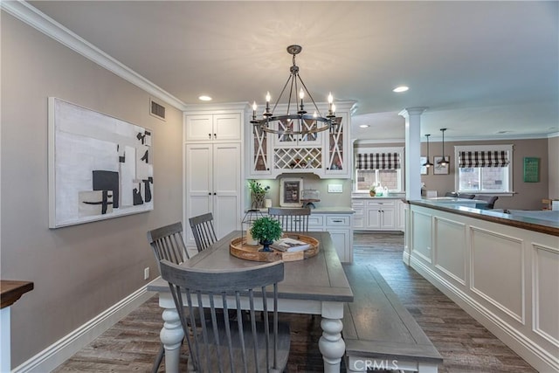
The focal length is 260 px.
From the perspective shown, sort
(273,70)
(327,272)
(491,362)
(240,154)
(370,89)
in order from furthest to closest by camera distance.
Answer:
(240,154) > (370,89) > (273,70) > (491,362) > (327,272)

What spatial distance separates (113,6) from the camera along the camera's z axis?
168 cm

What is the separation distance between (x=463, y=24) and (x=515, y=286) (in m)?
2.05

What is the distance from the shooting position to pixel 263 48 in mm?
2178

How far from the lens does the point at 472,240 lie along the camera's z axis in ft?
8.67

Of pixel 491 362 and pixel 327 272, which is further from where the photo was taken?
pixel 491 362

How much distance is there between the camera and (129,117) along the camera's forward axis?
2740 millimetres

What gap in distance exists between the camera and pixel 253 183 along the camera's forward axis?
13.5 feet

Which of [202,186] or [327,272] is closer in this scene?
[327,272]

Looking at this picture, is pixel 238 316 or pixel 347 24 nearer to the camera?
pixel 238 316

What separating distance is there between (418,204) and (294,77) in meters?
2.63

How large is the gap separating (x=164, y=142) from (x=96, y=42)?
4.68 feet

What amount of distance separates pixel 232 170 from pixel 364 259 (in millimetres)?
2639

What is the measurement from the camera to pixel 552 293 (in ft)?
5.86

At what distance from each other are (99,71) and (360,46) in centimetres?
229

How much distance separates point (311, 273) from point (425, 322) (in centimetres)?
167

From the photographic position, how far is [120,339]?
226cm

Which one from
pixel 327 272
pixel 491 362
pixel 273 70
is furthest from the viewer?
pixel 273 70

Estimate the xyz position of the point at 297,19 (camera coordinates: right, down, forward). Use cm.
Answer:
(12, -114, 180)

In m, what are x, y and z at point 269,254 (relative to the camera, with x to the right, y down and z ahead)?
(-0.07, 0.47, 1.81)

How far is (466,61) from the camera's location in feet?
8.03

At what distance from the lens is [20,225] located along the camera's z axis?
67.5 inches

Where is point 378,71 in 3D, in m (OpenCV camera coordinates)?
(1.01, -1.17, 2.67)
